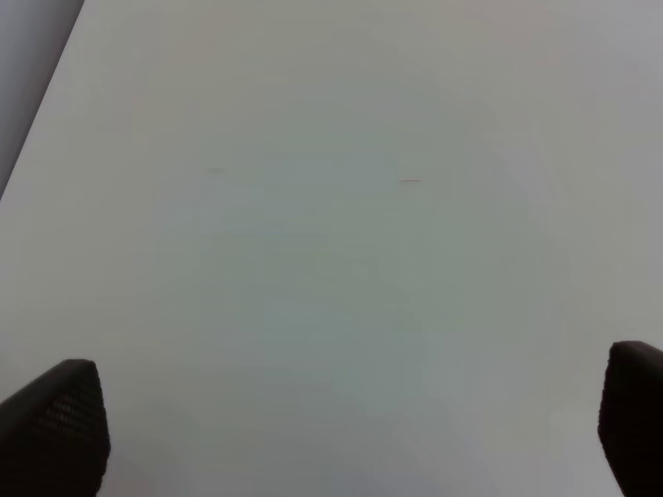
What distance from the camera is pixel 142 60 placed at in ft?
1.74

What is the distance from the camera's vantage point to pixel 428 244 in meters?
0.43

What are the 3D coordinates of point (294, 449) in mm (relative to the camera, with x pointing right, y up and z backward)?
(-23, -113, -357)

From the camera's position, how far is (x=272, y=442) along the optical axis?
36.0cm

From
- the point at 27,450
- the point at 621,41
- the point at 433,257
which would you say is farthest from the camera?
the point at 621,41

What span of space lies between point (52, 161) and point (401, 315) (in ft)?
0.94

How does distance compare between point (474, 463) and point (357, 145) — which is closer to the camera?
point (474, 463)

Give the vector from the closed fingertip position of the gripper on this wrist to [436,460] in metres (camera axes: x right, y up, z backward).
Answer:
(0.053, -0.089, -0.232)

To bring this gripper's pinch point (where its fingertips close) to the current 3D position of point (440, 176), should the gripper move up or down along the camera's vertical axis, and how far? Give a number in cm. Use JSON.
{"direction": "up", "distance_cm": 8.1}

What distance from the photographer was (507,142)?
1.544ft

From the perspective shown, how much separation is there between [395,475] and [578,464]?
100 millimetres

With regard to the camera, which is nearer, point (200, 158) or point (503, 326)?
point (503, 326)

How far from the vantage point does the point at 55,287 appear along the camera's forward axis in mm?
419

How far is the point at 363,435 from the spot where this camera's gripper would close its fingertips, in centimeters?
25.3

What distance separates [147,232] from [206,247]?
4.4 cm

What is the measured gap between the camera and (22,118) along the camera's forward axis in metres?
0.53

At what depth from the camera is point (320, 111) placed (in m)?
0.49

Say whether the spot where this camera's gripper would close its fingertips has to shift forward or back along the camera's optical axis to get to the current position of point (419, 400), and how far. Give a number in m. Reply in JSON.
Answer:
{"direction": "forward", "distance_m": 0.250}

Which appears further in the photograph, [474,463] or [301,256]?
[301,256]

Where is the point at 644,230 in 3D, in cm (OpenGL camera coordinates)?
(20.7, 1.3, -42.7)

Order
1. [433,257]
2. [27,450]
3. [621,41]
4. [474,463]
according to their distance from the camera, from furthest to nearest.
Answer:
[621,41], [433,257], [474,463], [27,450]

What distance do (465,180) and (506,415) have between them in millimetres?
170

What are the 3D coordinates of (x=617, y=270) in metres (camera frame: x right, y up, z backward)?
(0.183, -0.014, -0.411)

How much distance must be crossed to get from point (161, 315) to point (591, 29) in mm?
414

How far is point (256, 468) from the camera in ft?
1.16

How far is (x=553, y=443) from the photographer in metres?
0.35

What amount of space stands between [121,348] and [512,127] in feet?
1.04
